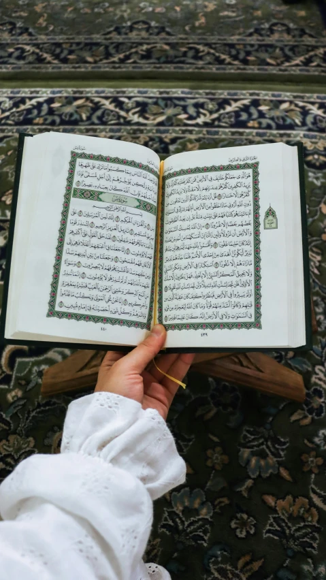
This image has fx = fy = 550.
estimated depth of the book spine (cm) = 50.7
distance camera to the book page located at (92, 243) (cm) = 48.2
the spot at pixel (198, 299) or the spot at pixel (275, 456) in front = spot at pixel (198, 299)
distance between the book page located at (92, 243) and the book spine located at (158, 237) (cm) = 6.3
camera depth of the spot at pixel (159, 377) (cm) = 52.7
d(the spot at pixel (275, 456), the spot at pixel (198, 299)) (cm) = 28.3
